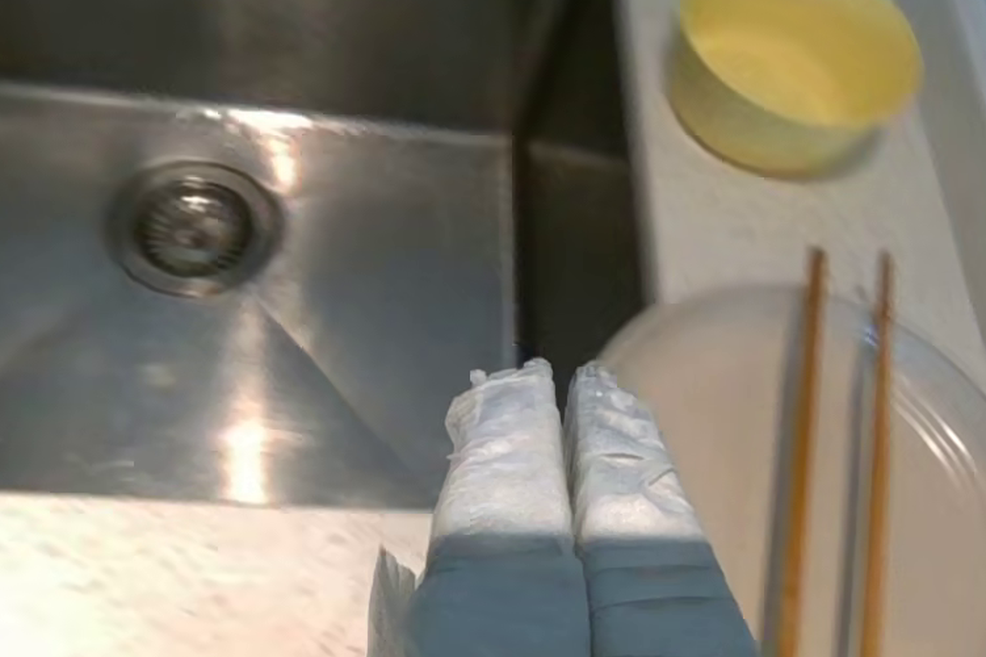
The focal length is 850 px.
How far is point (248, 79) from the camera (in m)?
0.619
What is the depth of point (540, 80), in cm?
59.7
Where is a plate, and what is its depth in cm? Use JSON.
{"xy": [969, 547], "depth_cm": 34.0}
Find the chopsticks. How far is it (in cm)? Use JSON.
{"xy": [801, 514], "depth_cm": 32.9}
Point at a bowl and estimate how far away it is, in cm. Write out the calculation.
Location: (785, 65)
Edges: (667, 72), (923, 72)
Span in pixels = 923 - 667 = 256 px
True span ≈ 12.9 cm
Distance = focal length · true span / span in pixels = 850 · 12.9 / 256 = 42.8 cm
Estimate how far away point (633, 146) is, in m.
0.415
